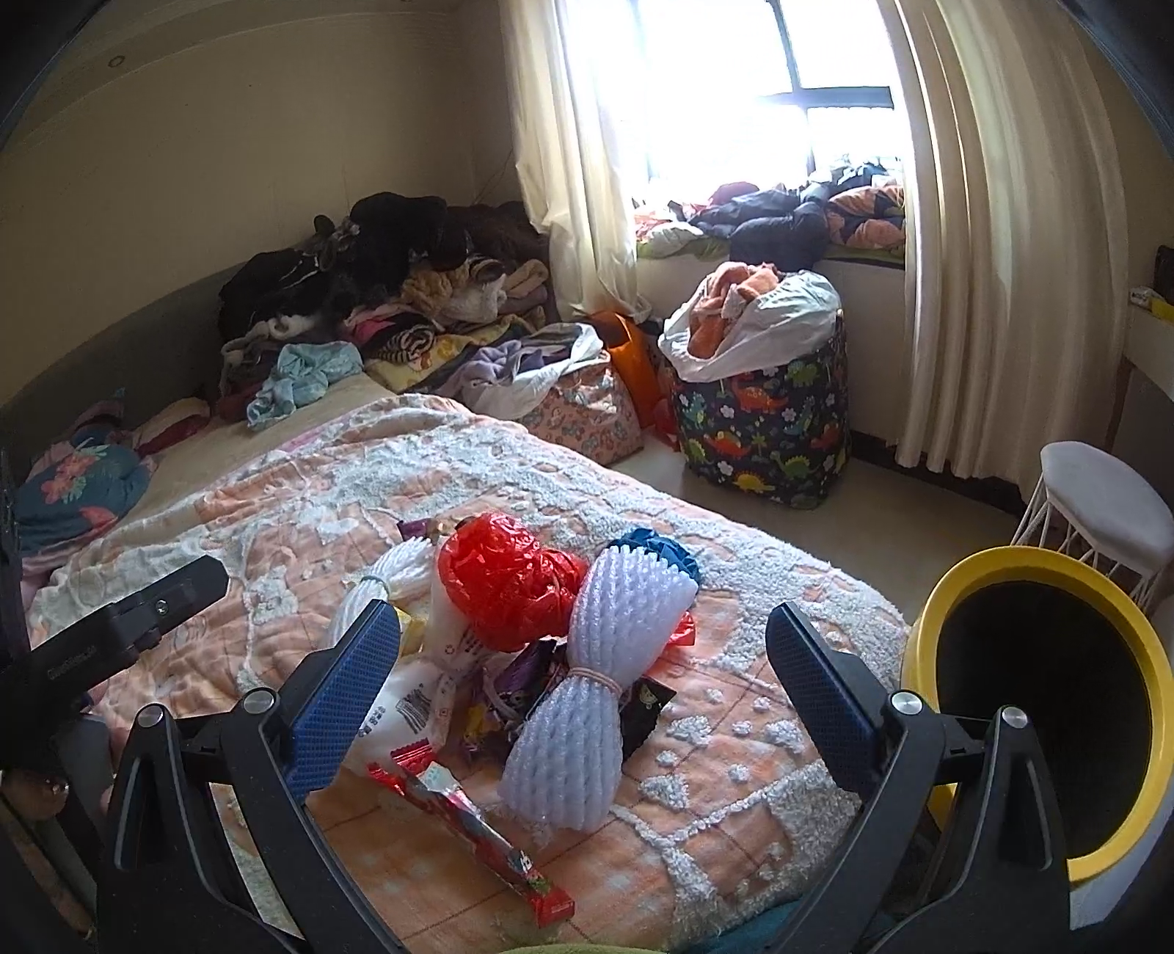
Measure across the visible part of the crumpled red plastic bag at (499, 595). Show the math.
Actual size ~ 6.2 cm
Edges: (475, 637), (535, 537)
Apparent size = sqrt((535 - 475)**2 + (637 - 537)**2) = 117 px
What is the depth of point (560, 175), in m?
1.462
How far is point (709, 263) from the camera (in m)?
1.395
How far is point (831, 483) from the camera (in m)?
1.110
